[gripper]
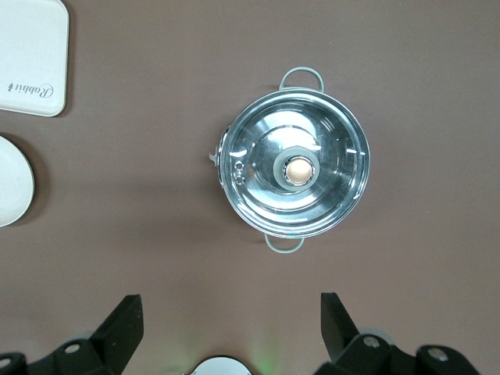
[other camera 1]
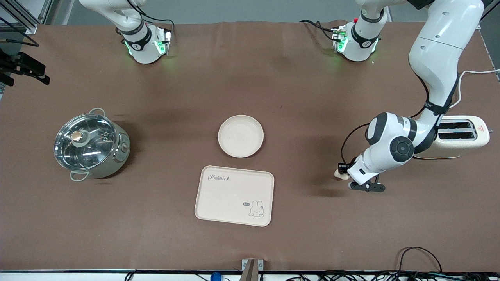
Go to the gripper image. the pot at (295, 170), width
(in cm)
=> About 24.0 cm.
